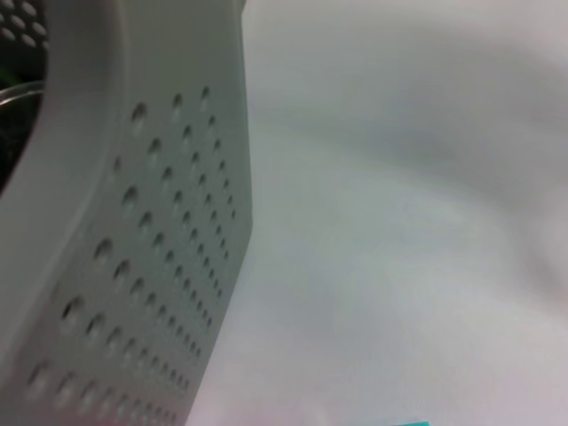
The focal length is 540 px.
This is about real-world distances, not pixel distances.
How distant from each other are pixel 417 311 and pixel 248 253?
0.236ft

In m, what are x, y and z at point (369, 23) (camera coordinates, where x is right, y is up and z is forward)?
(0.047, 0.099, 0.279)

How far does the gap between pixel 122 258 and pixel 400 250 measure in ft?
0.500

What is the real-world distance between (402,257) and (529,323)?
5.4cm

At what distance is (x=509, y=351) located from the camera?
0.208 meters

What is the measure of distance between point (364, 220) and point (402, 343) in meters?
0.053

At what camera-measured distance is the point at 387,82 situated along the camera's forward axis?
0.863 feet

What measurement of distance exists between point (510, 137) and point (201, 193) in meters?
0.174

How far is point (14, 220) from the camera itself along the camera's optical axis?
60mm

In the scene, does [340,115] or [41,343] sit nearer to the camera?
[41,343]

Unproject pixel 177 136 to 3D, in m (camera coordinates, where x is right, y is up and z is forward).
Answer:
(-0.019, 0.016, 0.104)

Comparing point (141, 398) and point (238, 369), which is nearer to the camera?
point (141, 398)

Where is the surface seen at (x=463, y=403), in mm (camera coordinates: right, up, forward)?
(68, -69, 201)

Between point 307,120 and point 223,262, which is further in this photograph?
point 307,120

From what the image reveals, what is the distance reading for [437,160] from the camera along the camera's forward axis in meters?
0.244

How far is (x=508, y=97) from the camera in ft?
0.846

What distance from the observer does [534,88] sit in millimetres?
260

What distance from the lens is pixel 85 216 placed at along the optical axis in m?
0.062

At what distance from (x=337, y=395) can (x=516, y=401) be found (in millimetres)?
65

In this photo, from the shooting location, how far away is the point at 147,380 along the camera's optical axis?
132mm

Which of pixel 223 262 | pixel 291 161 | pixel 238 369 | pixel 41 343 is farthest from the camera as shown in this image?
pixel 291 161

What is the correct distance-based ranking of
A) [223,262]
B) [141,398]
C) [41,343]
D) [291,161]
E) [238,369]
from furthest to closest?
[291,161]
[238,369]
[223,262]
[141,398]
[41,343]

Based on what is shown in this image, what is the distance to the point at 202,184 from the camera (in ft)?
0.426
